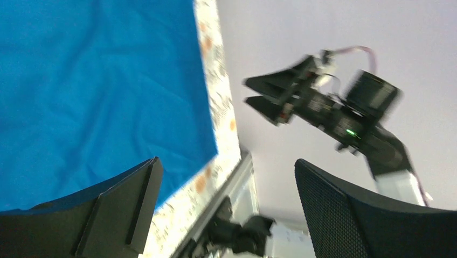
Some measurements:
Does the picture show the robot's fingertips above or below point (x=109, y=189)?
above
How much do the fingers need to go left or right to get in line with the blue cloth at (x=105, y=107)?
16.5 centimeters to the left
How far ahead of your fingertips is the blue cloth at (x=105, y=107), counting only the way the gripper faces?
14.2 centimeters
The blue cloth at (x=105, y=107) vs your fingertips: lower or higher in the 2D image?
higher
